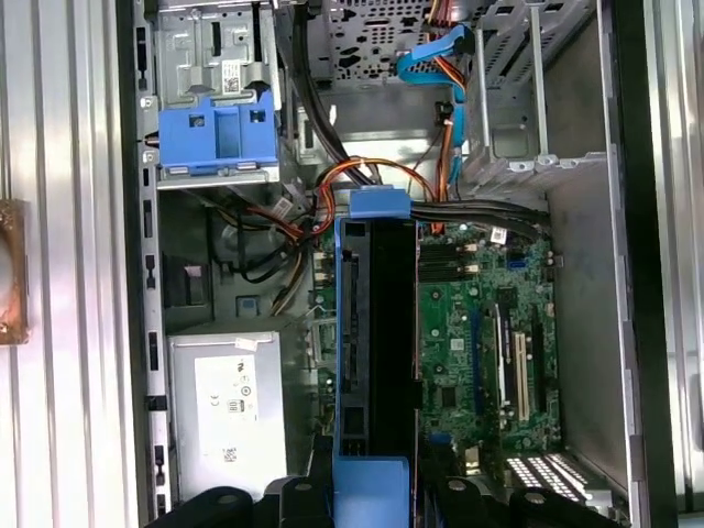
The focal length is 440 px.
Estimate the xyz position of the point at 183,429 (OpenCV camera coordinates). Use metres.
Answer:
(-0.120, 0.114, 0.306)

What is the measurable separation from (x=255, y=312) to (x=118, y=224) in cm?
18.3

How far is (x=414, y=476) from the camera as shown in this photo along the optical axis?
127 mm

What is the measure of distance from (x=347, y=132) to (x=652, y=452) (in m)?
0.38

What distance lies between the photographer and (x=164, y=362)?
0.983 feet

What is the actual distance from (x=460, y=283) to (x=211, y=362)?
0.25 m

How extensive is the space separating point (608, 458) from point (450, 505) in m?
0.34

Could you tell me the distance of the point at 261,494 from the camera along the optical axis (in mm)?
305

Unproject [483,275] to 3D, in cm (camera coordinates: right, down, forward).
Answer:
(13.3, 0.7, 44.1)

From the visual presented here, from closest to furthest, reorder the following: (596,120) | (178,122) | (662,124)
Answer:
1. (178,122)
2. (596,120)
3. (662,124)

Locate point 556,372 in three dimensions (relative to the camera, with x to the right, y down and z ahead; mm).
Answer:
(207, 105, 439)

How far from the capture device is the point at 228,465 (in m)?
0.31

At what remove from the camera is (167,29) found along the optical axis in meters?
0.31

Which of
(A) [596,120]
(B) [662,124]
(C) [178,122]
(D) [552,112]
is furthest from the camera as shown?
(B) [662,124]

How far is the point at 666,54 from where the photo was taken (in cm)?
46.1

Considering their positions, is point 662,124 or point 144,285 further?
point 662,124

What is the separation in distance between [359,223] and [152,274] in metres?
0.22

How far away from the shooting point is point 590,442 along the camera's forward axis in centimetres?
38.7

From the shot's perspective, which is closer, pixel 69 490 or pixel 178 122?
pixel 178 122

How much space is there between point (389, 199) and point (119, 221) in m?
0.44

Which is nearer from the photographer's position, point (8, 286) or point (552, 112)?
point (552, 112)

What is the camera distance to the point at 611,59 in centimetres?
29.2

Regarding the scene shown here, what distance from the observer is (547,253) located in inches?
17.17
